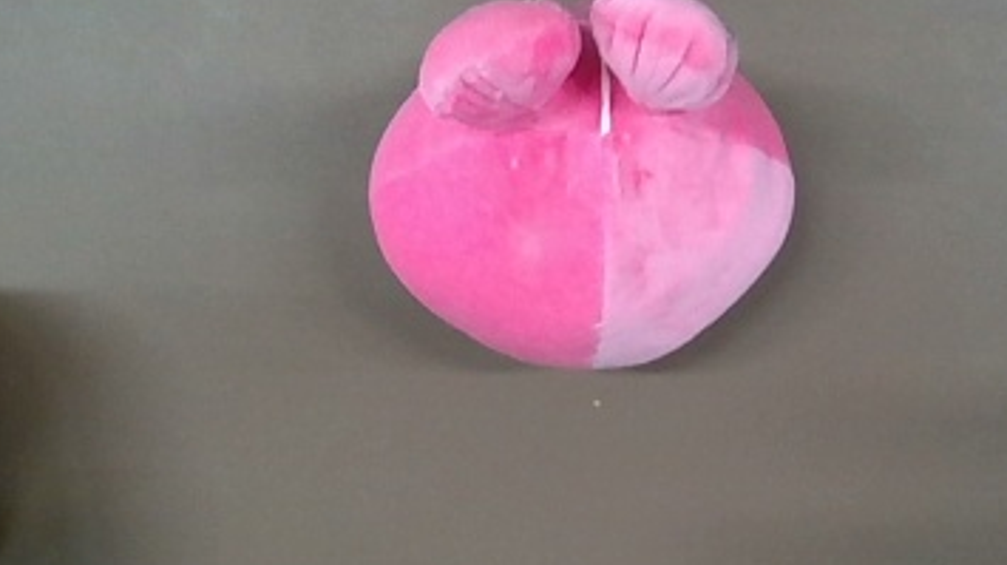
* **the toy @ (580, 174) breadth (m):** 0.182
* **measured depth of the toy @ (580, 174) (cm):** 42.0
